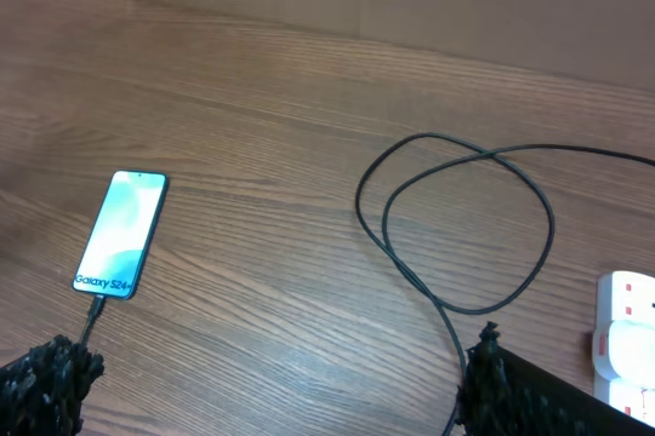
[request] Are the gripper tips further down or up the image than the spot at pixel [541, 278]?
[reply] Down
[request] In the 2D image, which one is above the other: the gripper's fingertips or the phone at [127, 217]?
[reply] The phone at [127, 217]
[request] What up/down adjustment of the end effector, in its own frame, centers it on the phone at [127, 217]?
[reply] Down: 0.126m
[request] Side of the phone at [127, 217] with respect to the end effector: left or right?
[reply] Left
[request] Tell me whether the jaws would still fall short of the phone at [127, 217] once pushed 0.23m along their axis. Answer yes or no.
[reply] Yes
